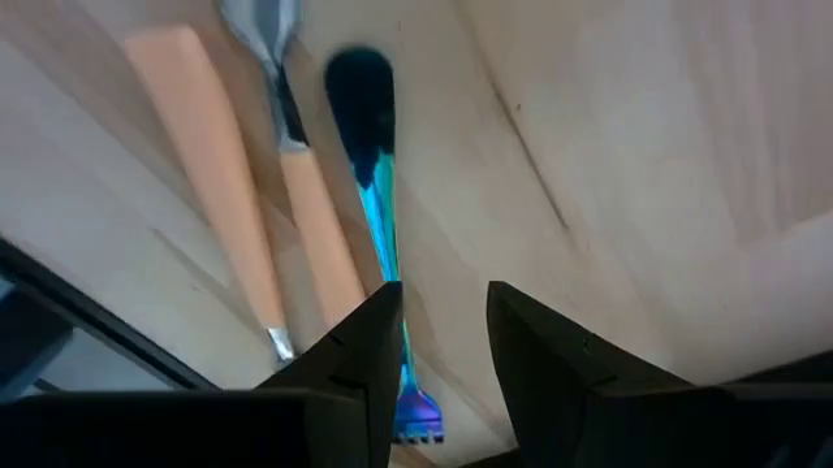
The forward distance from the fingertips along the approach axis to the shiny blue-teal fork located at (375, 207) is 0.039 m.
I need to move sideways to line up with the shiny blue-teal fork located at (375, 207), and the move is 0.024 m to the left.
